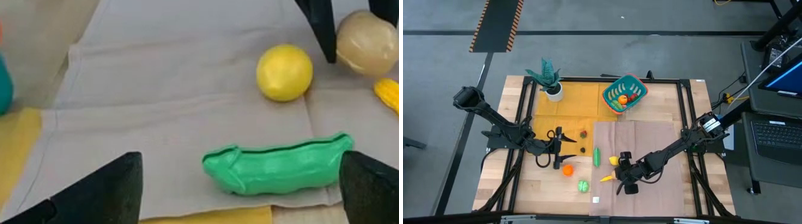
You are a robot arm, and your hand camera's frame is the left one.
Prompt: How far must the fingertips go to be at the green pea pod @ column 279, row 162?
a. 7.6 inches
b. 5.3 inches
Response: b

